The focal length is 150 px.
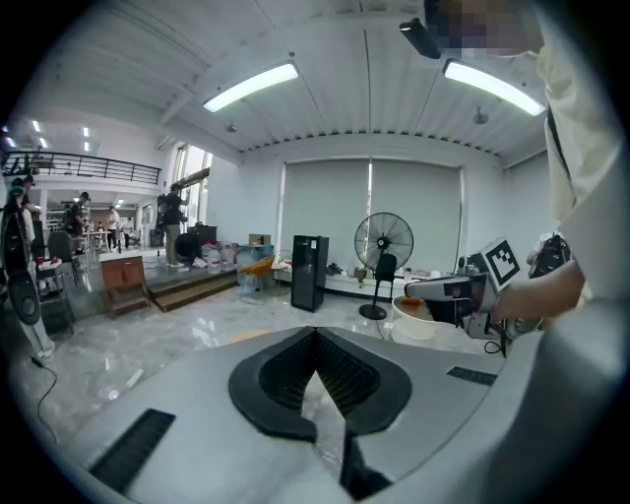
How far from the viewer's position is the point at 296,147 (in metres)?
2.85

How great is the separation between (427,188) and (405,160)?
690mm

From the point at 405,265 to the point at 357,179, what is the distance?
6.411 ft

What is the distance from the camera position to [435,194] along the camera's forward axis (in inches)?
91.68

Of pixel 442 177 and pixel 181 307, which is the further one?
pixel 442 177

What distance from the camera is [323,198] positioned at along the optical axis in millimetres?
3063

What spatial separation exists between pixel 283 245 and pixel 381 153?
9.355 feet

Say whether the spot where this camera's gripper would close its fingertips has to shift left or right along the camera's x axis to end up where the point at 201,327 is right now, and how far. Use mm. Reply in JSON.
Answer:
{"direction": "left", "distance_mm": 1419}

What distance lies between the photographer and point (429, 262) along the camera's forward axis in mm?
2506

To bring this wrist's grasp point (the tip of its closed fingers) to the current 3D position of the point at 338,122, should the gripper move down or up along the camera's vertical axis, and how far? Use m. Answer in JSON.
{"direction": "up", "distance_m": 2.272}

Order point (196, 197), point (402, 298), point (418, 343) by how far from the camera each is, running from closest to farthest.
point (418, 343), point (402, 298), point (196, 197)

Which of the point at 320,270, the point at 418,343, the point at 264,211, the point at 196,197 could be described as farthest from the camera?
the point at 196,197

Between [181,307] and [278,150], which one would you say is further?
[278,150]

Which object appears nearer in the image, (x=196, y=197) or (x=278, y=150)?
(x=278, y=150)

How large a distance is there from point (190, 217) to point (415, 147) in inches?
300.61

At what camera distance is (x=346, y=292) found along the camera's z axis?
9.241 ft

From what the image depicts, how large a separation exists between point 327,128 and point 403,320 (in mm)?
3231

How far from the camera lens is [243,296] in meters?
2.49

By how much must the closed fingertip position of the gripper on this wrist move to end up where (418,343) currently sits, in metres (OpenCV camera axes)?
(1.051, 0.907, 1.090)

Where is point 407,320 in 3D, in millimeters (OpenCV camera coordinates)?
(900, 698, 1252)

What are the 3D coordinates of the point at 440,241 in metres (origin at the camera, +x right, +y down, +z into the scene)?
(2.422, -0.152, 2.395)

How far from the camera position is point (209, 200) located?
4.06 metres

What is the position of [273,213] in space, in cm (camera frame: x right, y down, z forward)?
(-96.2, -83.3, 328.6)

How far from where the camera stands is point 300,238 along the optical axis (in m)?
2.14

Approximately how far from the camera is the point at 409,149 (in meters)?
2.18

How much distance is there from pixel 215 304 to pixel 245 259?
1.05 meters

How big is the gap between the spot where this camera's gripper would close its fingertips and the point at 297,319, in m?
2.07
